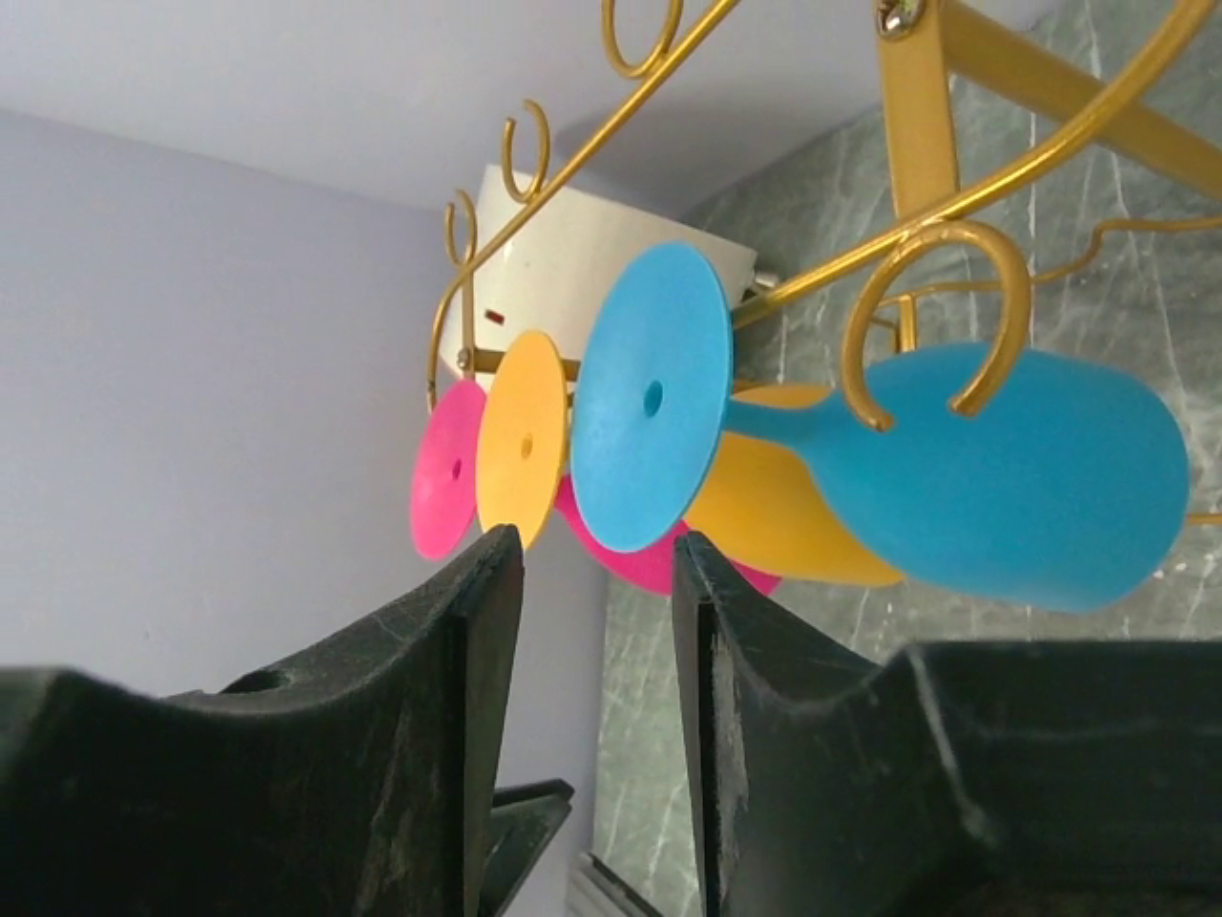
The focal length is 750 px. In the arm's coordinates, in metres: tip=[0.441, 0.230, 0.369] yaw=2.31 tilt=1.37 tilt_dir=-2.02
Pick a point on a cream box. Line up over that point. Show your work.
Cream box: at (575, 218)
Spot straight below the gripper: (1027, 574)
Error right in the picture ≈ -0.303 m
Error up in the picture ≈ 0.279 m
Picture right, in the arm's axes = (cos(yaw), sin(yaw)) = (cos(2.31), sin(2.31)) = (-0.674, 0.739)
Picture up, in the arm's axes = (-sin(yaw), cos(yaw)) = (-0.739, -0.674)
Move = error right × picture right + error up × picture up = -0.303 × (-0.674, 0.739) + 0.279 × (-0.739, -0.674) = (-0.002, -0.412) m
New position = tip + move = (0.441, 0.230) + (-0.002, -0.412) = (0.439, -0.182) m
Distance to move = √((-0.002)² + (-0.412)²) = 0.412 m
Already lined up (within 0.02 m)? 0.412 ≥ 0.02, so no
